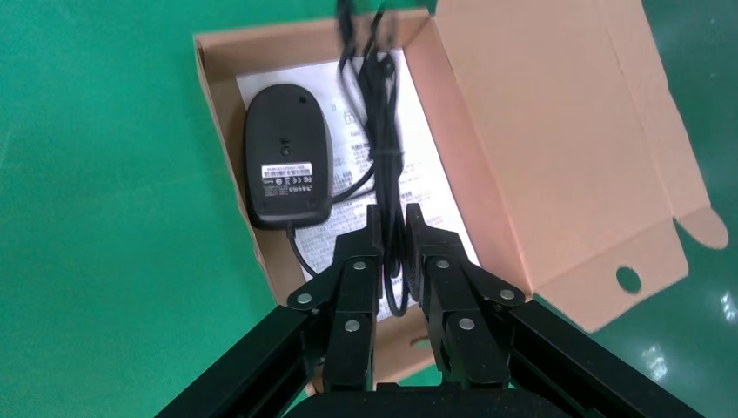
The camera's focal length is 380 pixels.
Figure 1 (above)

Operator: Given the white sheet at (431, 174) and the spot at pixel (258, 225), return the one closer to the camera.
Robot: the spot at pixel (258, 225)
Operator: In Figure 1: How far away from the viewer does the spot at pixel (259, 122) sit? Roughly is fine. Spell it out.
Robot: twenty-five centimetres
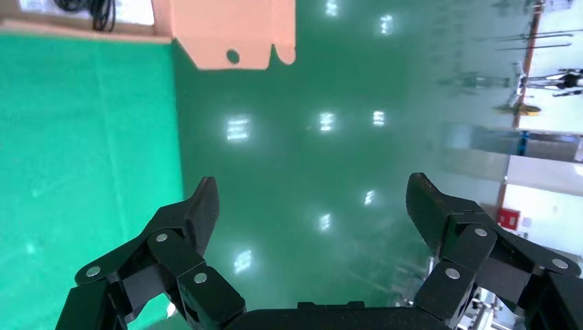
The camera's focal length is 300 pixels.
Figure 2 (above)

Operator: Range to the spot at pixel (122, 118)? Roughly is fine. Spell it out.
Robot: forty-four centimetres
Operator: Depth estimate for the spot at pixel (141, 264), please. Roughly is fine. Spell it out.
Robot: ten centimetres
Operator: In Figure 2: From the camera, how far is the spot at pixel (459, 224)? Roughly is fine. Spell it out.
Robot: eleven centimetres
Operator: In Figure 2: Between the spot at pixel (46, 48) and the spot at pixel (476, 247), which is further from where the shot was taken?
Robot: the spot at pixel (46, 48)
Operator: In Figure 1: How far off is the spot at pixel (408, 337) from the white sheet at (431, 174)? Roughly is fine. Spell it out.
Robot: fourteen centimetres
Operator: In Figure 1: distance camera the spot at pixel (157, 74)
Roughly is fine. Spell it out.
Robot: twenty-seven centimetres
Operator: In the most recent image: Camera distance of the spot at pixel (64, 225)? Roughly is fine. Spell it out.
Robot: forty-one centimetres
